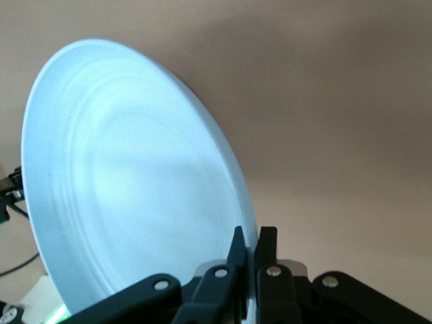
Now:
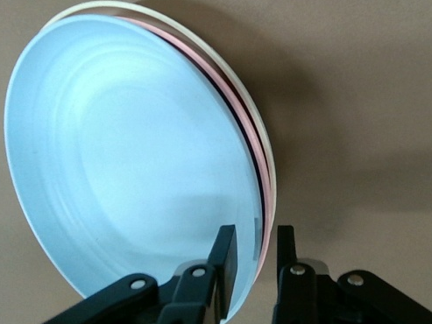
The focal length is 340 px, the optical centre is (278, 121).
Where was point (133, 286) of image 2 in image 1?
on the gripper
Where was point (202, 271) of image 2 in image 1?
on the gripper
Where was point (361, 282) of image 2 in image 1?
on the gripper
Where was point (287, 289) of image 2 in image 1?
on the gripper
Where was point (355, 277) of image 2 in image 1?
on the gripper
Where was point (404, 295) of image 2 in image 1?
on the gripper
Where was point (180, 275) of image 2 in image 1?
on the gripper
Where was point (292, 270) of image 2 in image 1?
on the gripper
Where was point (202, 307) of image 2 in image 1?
on the gripper
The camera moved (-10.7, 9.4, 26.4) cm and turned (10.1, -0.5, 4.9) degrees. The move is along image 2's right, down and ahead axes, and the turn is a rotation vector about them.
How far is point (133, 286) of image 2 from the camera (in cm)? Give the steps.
In image 1: it moves with the camera, so can't triangulate
Depth ≈ 10.7 cm
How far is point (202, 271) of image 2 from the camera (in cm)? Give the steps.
In image 1: it moves with the camera, so can't triangulate
Depth ≈ 11.8 cm
